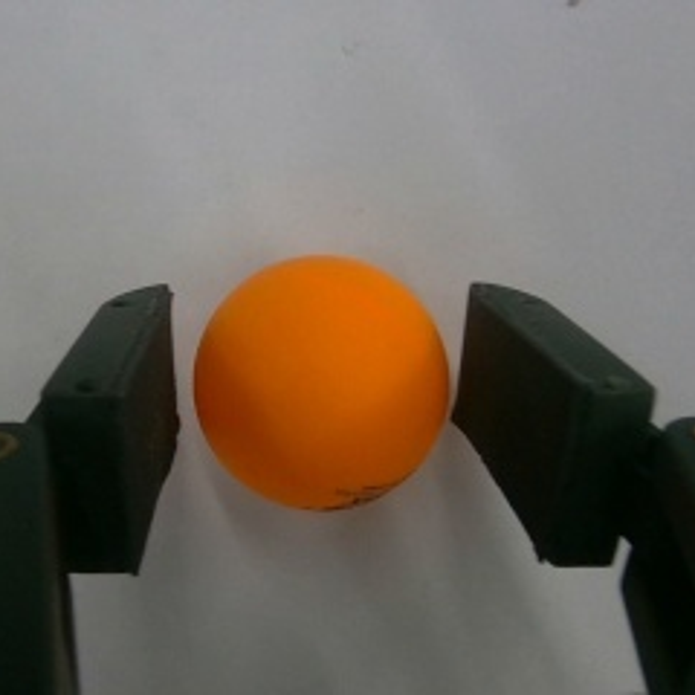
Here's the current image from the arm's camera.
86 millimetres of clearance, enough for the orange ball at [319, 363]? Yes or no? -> Yes.
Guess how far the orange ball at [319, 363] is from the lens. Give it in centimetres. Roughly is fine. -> From the viewpoint of this photo, the orange ball at [319, 363] is 9 centimetres away.
